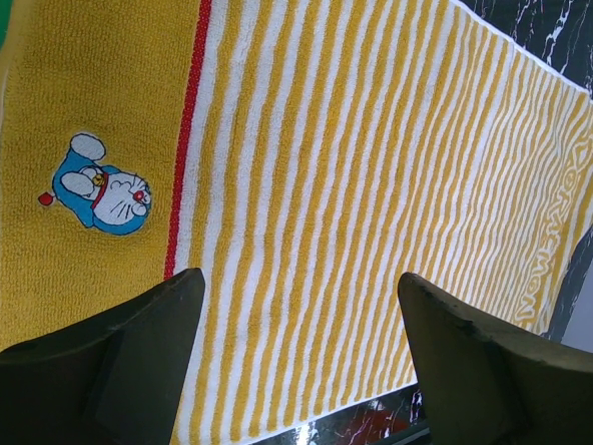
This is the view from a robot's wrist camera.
**How far does the camera sit from the point at (140, 313)? Report lengths in centimetres.**
Approx. 9.8cm

**How far does the camera sit from the point at (478, 87)? Report lengths in centimetres.**
Approx. 33.6cm

**How far does the camera sit from the point at (415, 204)? Report lengths in centimetres.**
Approx. 32.8cm

